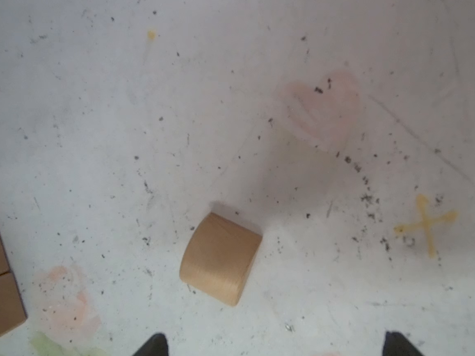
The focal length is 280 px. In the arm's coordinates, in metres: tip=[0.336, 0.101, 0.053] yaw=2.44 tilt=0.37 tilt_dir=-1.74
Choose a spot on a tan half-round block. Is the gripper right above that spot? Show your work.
Tan half-round block: at (222, 247)
Spot straight below the gripper: (290, 287)
Offset right in the picture ≈ -0.029 m
Offset up in the picture ≈ 0.023 m
Picture right, in the arm's axes = (cos(yaw), sin(yaw)) = (cos(2.44), sin(2.44)) = (-0.764, 0.645)
Picture up, in the arm's axes = (-sin(yaw), cos(yaw)) = (-0.645, -0.764)
Move = offset right · picture right + offset up · picture up = -0.029 · (-0.764, 0.645) + 0.023 · (-0.645, -0.764) = (0.007, -0.036) m
Target = tip + move = (0.336, 0.101) + (0.007, -0.036) = (0.343, 0.065) m
Distance to move = √(0.007² + (-0.036)²) = 0.037 m
Lined up (within 0.02 m)? 0.037 ≥ 0.02, so no
